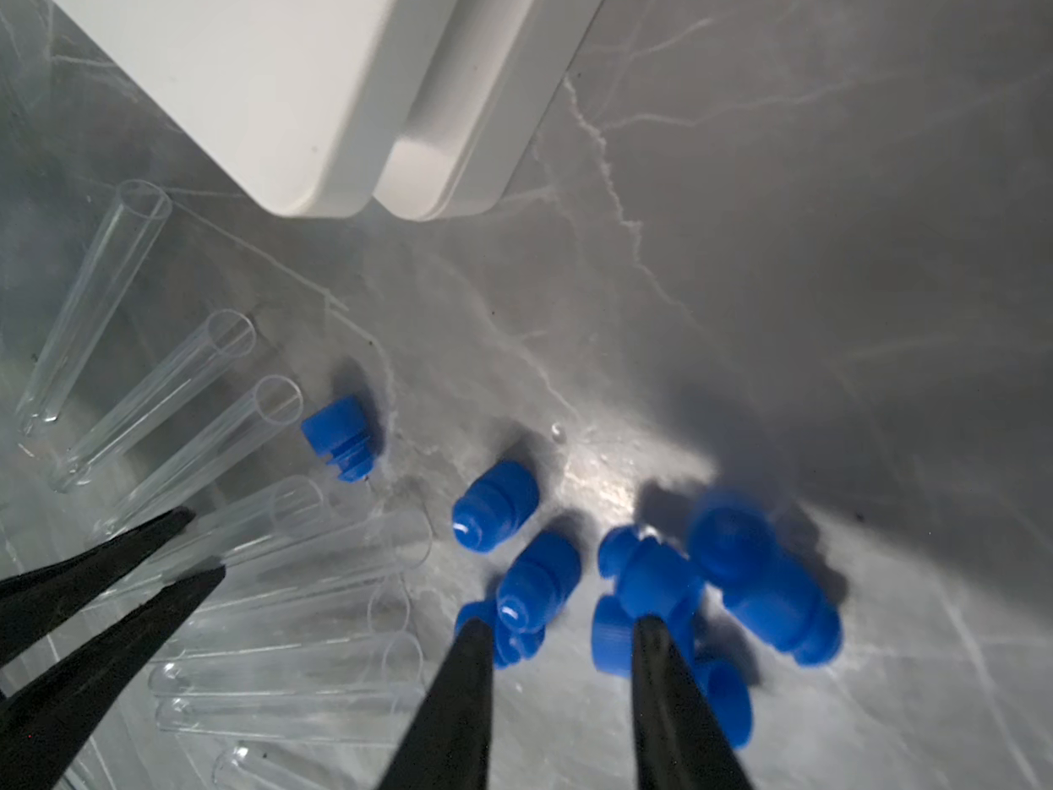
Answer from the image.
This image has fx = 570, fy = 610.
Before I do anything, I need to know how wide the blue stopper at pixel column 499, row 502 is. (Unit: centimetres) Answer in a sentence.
That'd be about 1.5 cm.
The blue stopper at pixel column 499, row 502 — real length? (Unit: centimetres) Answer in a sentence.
I make the blue stopper at pixel column 499, row 502 about 2.2 cm.
